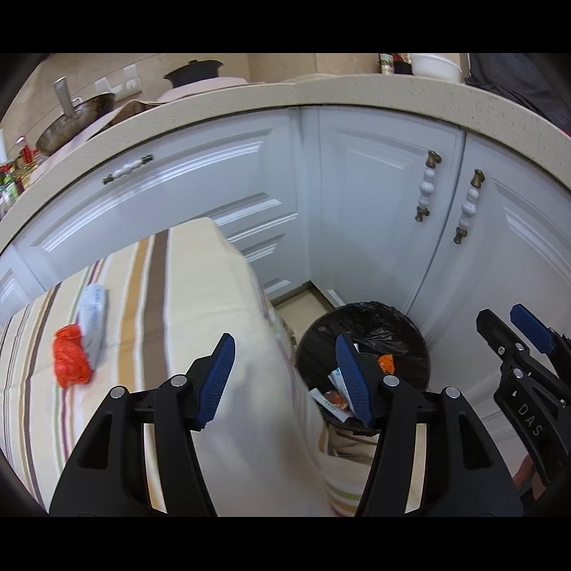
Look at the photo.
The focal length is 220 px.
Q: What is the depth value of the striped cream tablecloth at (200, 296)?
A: 20.9cm
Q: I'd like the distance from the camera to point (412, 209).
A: 32.1cm
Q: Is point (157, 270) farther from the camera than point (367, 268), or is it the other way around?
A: point (367, 268)
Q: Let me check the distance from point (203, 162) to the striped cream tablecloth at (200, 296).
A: 35.4cm
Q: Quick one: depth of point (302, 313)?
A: 86.6cm
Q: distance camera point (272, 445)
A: 11.2cm
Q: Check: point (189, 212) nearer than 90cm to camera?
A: yes
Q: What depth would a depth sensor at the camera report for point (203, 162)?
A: 40.6cm
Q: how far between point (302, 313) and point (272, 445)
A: 75.7cm
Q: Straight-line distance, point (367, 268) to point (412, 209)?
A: 21.5cm
